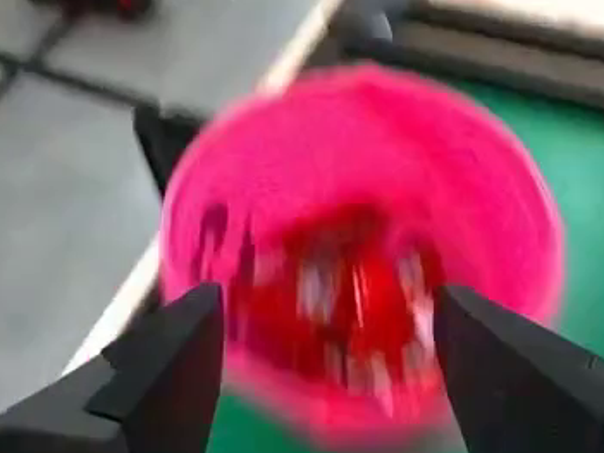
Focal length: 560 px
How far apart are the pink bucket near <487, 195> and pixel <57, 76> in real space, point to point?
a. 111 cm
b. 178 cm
b

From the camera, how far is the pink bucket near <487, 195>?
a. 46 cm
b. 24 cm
b

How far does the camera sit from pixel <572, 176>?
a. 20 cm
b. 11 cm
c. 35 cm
c

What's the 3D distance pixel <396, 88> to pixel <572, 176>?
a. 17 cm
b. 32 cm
a

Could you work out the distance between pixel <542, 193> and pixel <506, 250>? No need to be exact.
4 cm

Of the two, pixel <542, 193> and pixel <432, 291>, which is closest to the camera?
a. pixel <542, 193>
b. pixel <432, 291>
a

